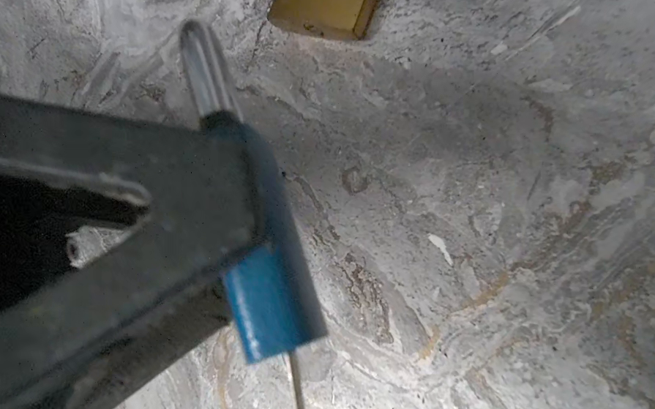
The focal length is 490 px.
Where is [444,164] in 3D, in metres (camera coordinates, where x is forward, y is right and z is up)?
(0.205, 0.048, 0.015)

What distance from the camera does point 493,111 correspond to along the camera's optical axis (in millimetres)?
199

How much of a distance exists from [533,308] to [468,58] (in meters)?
0.099

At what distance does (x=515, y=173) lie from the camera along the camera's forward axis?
0.190 metres

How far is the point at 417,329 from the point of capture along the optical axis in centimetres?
19.6

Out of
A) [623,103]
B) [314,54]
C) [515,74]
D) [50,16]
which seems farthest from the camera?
[50,16]

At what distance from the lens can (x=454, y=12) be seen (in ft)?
0.717

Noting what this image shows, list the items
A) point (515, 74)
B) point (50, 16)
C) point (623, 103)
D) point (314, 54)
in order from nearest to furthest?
point (623, 103) → point (515, 74) → point (314, 54) → point (50, 16)

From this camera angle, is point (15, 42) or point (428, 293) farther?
point (15, 42)

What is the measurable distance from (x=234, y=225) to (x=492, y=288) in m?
0.140

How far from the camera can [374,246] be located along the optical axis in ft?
0.700

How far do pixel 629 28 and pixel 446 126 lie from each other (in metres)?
0.070

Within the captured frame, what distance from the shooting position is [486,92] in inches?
7.99

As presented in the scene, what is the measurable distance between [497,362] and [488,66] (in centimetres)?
11.0

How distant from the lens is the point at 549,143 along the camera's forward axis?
185mm

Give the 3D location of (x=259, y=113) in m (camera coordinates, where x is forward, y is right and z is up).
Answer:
(0.266, -0.037, 0.045)

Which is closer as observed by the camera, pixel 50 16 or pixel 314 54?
pixel 314 54

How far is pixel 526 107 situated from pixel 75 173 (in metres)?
0.170

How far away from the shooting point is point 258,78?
0.272 m

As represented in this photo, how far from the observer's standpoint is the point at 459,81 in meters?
0.210

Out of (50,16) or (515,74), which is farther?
(50,16)

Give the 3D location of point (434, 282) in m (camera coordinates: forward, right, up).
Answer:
(0.196, 0.043, -0.030)

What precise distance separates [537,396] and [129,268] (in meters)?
0.153
